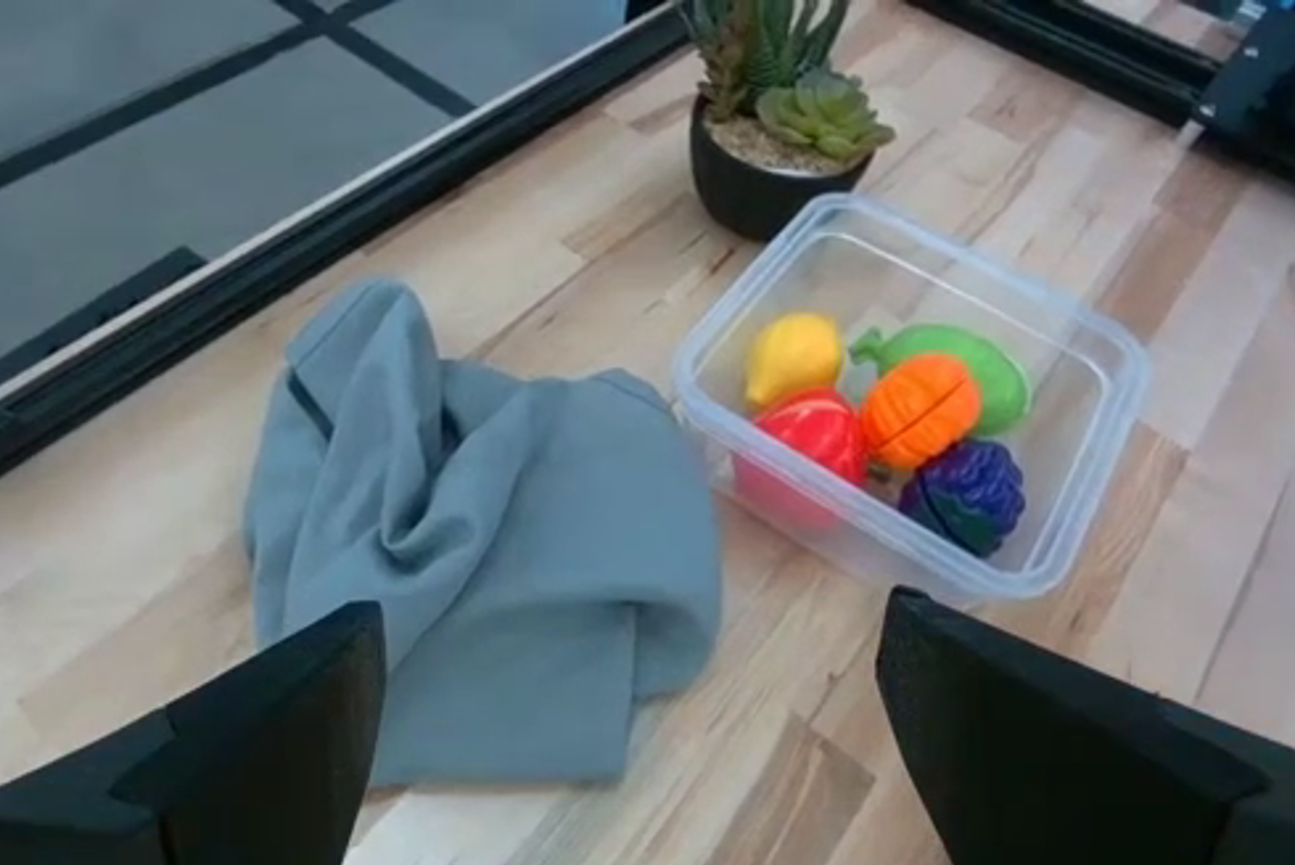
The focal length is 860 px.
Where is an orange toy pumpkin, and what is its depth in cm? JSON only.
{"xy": [923, 398], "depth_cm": 36.2}
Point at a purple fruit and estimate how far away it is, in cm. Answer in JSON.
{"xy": [965, 501], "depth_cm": 35.2}
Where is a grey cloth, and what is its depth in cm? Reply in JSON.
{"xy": [482, 501], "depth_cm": 30.3}
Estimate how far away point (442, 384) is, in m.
0.390
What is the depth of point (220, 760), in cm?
6.6
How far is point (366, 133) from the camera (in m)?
1.828
